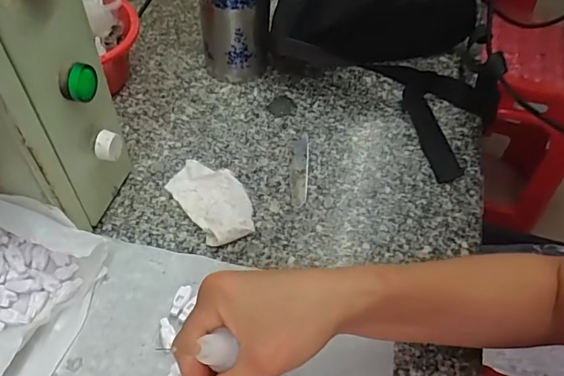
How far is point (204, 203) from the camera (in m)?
0.45
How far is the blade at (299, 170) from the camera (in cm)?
49.3
